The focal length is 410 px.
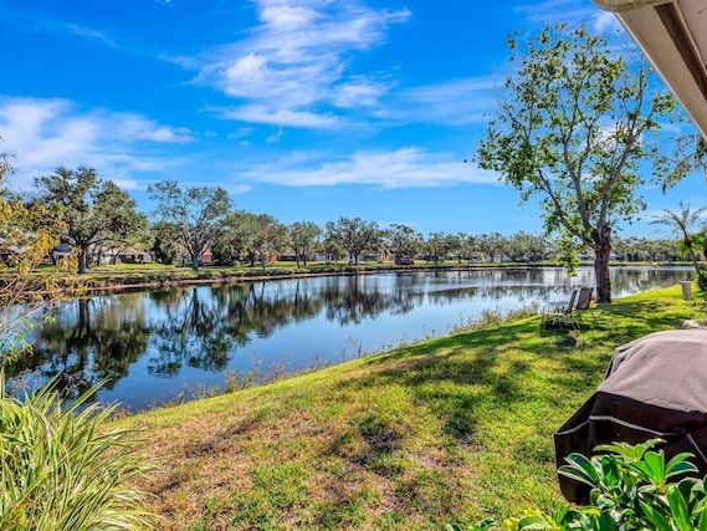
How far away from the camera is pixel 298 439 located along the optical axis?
422 cm

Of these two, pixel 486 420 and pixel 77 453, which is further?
pixel 486 420

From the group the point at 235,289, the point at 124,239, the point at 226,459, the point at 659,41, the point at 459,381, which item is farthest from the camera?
the point at 124,239

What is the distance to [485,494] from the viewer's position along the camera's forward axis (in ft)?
10.3

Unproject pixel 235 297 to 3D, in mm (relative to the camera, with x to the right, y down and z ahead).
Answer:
(-7721, 2119, 26610)

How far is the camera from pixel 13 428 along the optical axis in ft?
9.22

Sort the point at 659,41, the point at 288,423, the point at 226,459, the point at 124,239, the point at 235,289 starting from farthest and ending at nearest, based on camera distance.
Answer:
the point at 124,239
the point at 235,289
the point at 288,423
the point at 226,459
the point at 659,41

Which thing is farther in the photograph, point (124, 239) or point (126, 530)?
point (124, 239)

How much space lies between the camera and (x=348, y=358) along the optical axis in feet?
37.5

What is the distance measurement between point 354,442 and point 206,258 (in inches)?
3016

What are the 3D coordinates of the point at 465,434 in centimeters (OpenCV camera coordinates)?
(112, 170, 410)

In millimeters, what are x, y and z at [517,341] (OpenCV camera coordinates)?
(3094, 1434, 7701)

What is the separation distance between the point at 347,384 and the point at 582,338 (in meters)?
4.50

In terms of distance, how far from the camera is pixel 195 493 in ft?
10.9

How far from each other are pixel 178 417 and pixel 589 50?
14.9 m

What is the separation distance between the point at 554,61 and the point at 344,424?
529 inches

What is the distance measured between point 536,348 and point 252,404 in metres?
4.75

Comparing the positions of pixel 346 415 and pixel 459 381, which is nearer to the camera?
pixel 346 415

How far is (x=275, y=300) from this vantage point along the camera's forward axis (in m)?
25.7

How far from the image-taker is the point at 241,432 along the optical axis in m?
4.54

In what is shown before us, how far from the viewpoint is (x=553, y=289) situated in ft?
95.3

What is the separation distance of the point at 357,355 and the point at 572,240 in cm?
967

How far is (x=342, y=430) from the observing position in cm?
430
